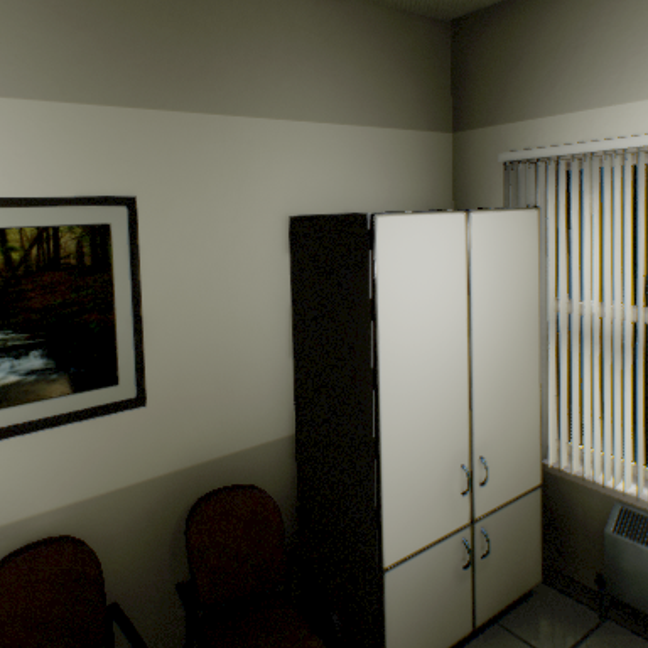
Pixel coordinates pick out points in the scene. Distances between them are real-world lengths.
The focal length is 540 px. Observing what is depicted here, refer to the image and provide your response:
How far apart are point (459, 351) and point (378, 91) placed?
4.88ft

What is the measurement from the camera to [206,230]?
94.0 inches

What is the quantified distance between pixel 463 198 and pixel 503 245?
0.77m

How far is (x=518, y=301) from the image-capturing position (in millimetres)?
2900

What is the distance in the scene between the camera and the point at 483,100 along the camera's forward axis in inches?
126

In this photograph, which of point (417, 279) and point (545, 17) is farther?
point (545, 17)

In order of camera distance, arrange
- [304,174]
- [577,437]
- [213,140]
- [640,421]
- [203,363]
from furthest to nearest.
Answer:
[577,437], [640,421], [304,174], [203,363], [213,140]

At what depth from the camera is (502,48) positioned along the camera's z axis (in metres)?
3.04

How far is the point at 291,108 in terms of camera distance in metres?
2.58

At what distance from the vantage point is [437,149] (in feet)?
10.9

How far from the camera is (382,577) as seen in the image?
2.48 metres

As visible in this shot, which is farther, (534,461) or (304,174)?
(534,461)

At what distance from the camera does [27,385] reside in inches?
78.5

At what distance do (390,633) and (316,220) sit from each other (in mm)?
1788

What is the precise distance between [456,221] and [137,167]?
1439 mm

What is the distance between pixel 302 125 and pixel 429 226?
33.3 inches

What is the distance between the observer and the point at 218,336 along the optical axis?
8.26ft

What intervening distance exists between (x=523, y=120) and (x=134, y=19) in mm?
2157

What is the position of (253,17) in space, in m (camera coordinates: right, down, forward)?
(-0.33, -1.46, 2.37)

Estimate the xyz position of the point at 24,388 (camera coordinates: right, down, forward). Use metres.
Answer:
(-1.14, 0.24, 1.99)

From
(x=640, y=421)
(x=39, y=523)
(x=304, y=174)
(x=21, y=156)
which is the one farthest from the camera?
(x=640, y=421)

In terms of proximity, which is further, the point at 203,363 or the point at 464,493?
the point at 464,493

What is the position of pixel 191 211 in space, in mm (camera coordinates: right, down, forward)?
(-597, -509, 2323)
